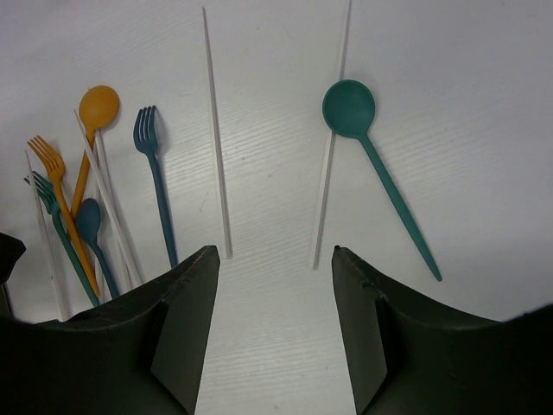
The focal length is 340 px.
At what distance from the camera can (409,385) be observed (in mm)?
64

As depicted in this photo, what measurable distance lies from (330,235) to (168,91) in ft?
0.668

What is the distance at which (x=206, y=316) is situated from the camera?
4.94 inches

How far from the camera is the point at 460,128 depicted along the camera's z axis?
26.2 cm

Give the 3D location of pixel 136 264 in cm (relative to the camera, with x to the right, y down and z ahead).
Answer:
(-13.8, 5.9, 34.2)

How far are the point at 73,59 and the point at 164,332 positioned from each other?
37.4 cm

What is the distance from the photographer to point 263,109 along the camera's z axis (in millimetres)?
302

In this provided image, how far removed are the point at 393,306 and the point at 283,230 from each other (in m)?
0.223

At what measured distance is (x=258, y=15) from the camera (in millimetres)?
299

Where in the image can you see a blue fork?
(146,130)

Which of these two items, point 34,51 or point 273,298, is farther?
point 34,51

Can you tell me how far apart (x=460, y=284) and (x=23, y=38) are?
1.626 ft

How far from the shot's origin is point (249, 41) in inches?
11.90

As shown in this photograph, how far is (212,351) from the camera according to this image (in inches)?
12.77

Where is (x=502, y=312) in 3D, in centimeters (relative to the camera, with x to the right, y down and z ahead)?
(17.7, 8.2, 26.0)

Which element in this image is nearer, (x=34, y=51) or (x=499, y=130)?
(x=499, y=130)

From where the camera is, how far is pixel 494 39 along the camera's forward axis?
254 millimetres

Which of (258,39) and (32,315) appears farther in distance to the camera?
(32,315)

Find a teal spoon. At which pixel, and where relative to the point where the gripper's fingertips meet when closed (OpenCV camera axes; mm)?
(349, 108), offset (61, -99, 122)
